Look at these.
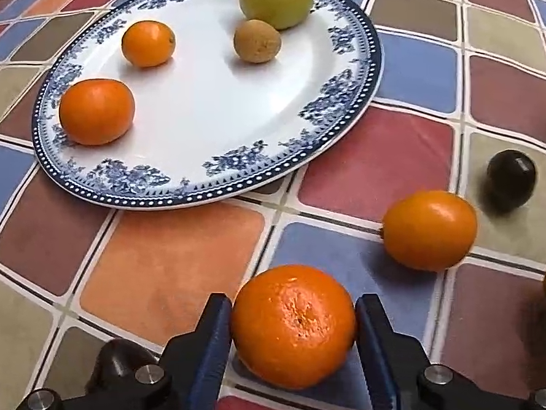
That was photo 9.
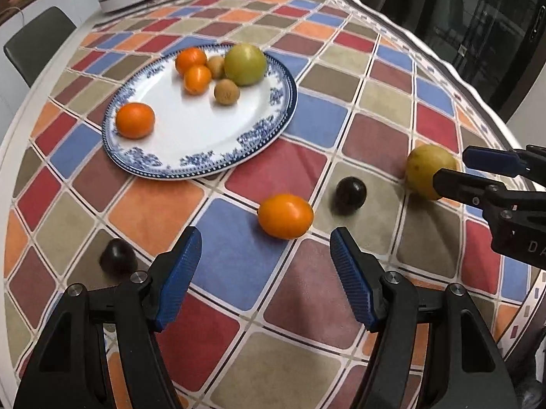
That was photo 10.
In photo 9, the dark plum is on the right.
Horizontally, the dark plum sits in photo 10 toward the left.
